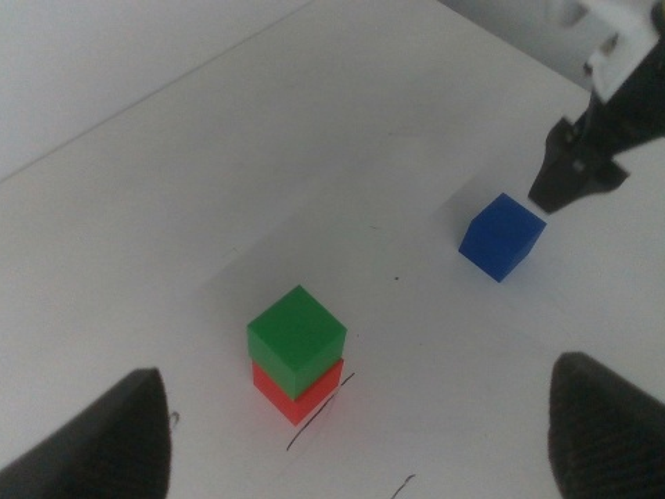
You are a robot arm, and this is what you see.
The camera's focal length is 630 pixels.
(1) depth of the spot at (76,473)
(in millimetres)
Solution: 84
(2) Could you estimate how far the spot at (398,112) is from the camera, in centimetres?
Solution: 73
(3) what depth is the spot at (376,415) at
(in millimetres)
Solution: 517
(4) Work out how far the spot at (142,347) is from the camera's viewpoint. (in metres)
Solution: 0.55
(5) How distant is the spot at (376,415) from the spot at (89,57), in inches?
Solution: 17
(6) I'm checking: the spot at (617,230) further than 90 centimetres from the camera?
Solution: No.
